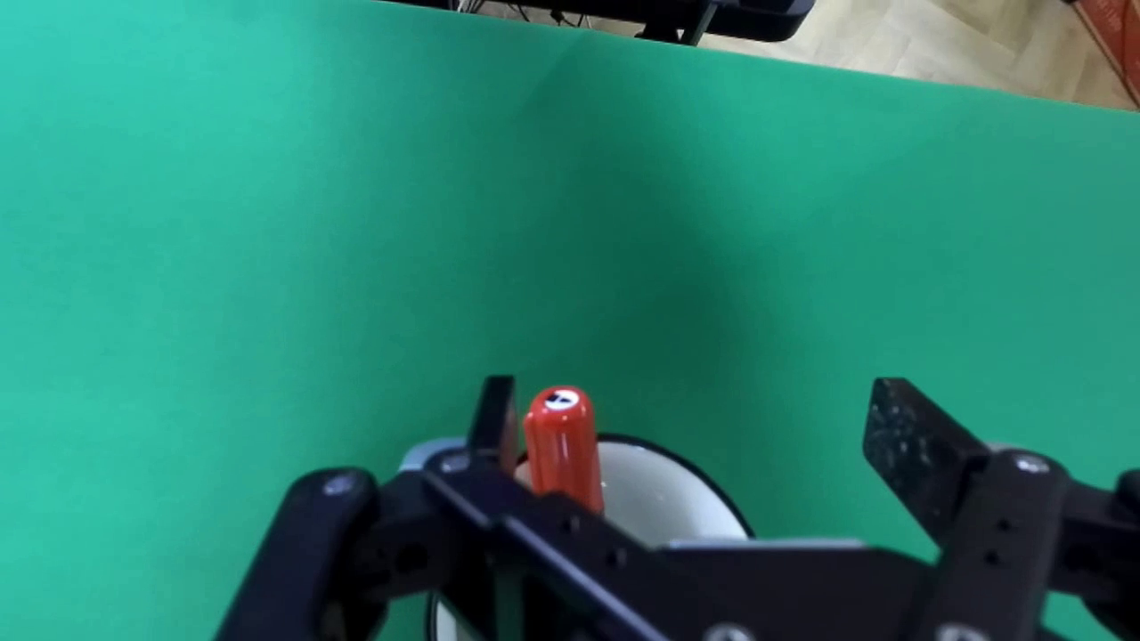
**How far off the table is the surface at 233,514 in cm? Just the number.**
0

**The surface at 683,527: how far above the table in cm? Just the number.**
7

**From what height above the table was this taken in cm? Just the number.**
26

